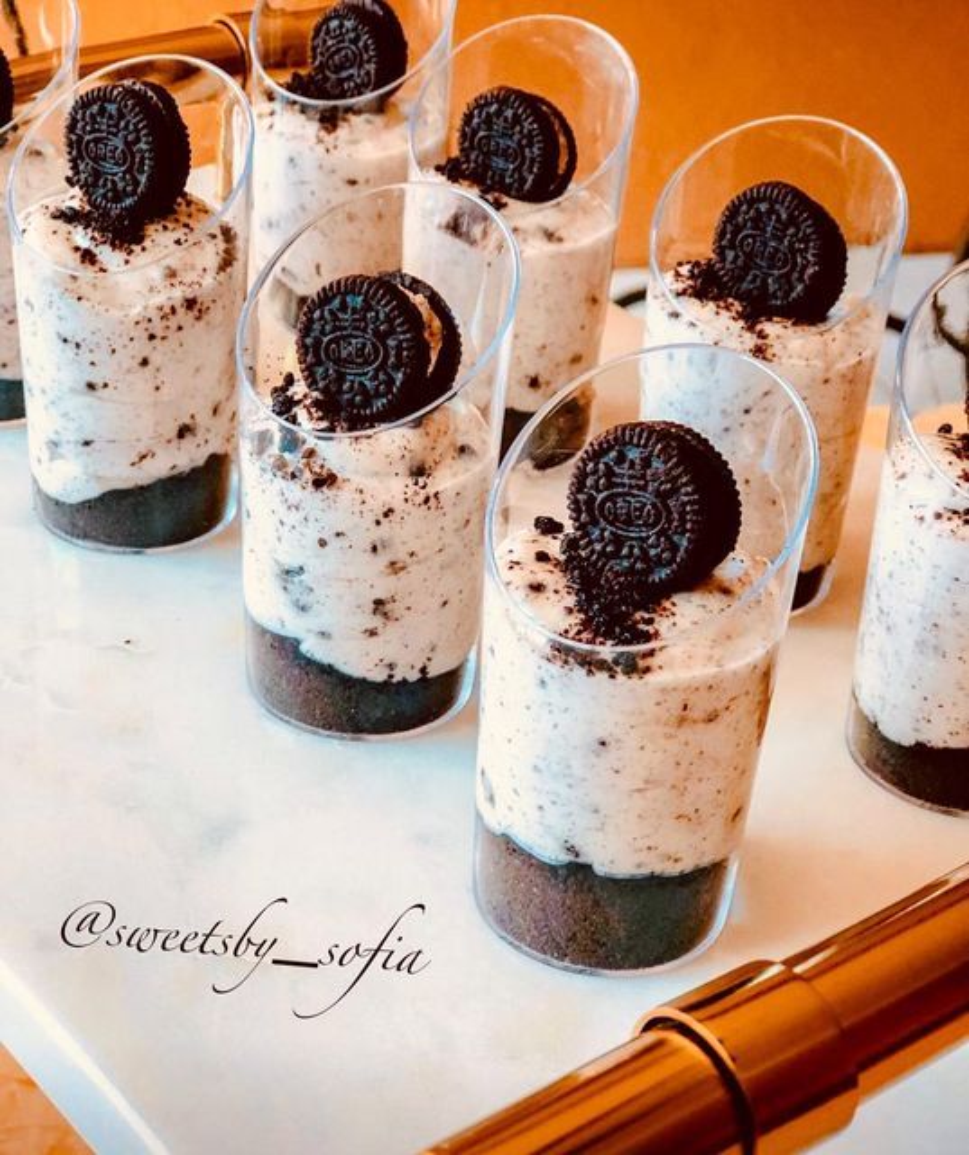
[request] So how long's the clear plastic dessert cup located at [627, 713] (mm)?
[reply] Approximately 96 mm.
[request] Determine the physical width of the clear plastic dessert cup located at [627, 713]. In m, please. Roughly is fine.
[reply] Approximately 0.04 m.
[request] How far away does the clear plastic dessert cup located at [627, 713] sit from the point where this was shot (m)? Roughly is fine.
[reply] Approximately 0.42 m.
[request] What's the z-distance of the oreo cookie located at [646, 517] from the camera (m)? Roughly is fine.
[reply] Approximately 0.43 m.
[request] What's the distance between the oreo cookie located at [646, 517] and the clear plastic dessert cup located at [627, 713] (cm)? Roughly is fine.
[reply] Approximately 3 cm.
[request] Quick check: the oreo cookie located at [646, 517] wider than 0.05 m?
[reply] No.
